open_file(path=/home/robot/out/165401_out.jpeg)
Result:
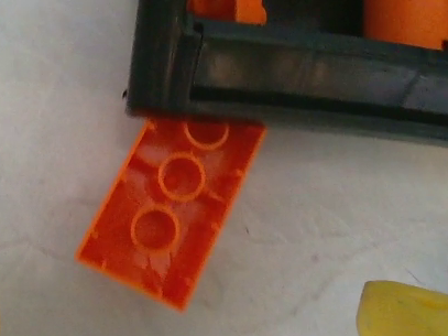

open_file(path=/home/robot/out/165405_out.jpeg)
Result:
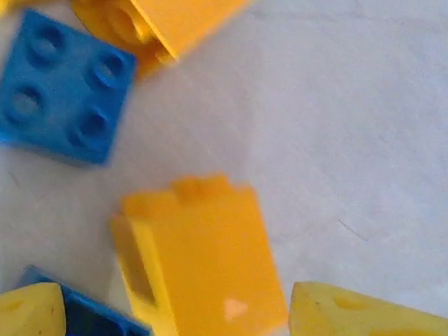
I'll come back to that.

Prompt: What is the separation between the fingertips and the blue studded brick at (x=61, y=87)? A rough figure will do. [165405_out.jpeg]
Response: approx 6 cm

